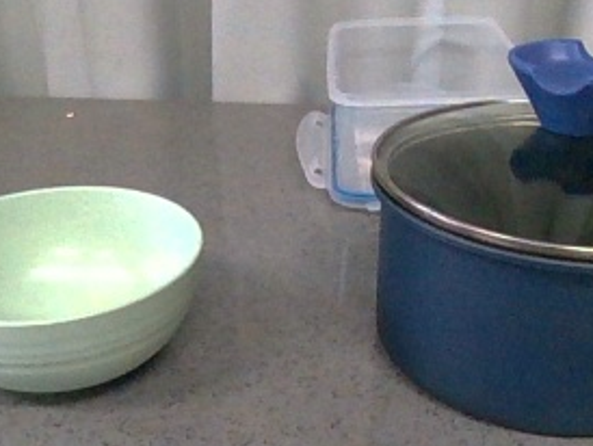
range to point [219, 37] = 30 in
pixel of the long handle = long handle not visible
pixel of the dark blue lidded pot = [578, 267]
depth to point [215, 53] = 30 in
